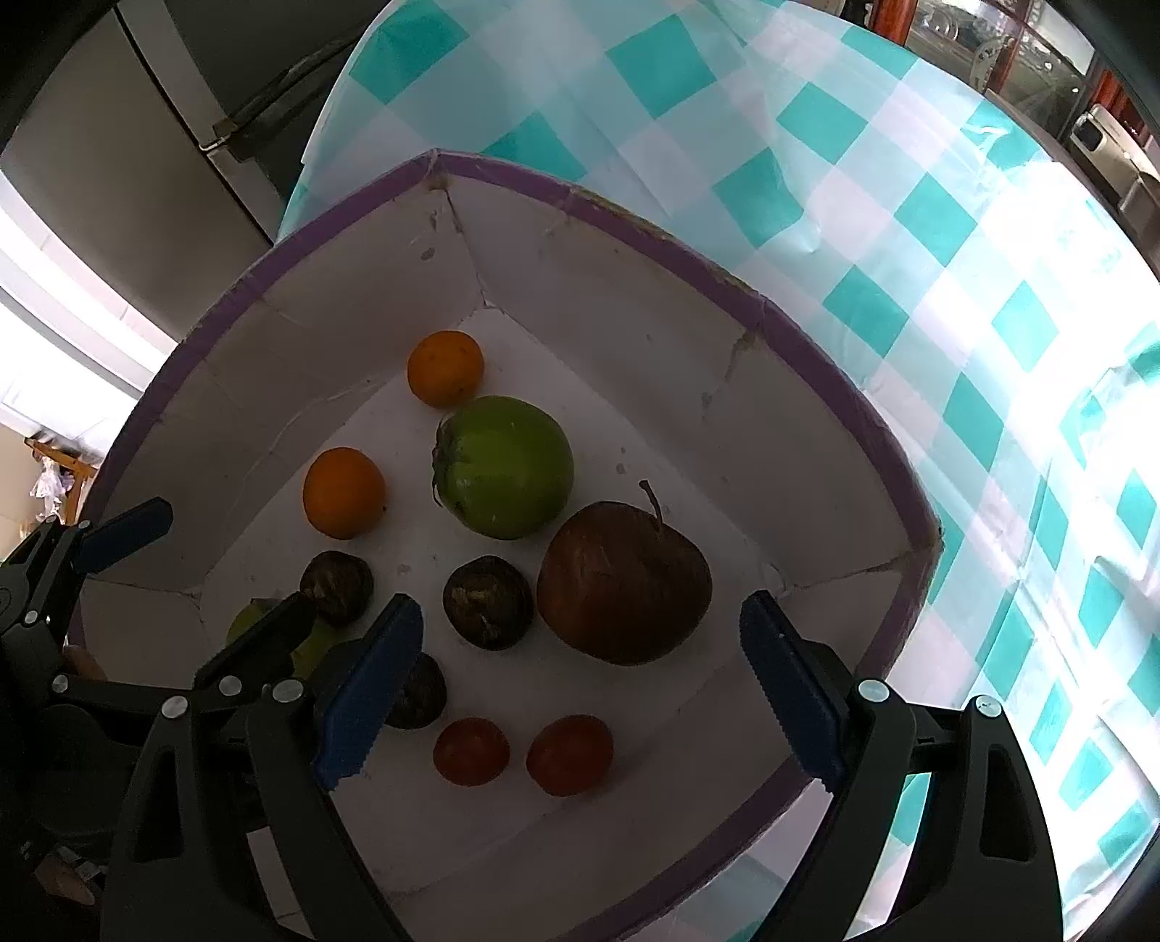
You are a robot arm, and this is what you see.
Can you confirm whether the small dark fruit near 489,606 is narrower than 90 mm? Answer yes or no. Yes.
In the wrist camera's frame, what's the left/right, up/down and forward/back translation from the red tomato near 570,756 to the small dark fruit near 489,606? Left by 35 mm, up by 62 mm, forward by 22 mm.
